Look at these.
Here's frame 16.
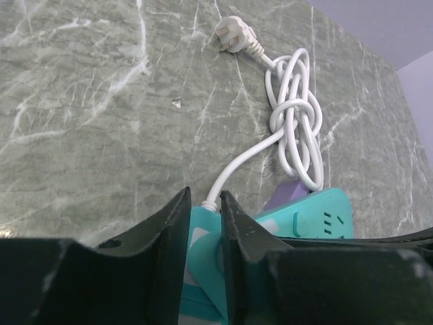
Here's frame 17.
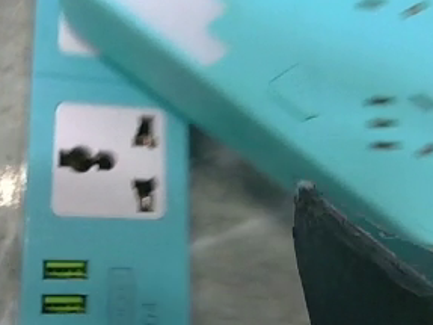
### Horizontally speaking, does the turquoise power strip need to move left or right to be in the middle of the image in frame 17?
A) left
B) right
B)

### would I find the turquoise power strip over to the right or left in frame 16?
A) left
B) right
B)

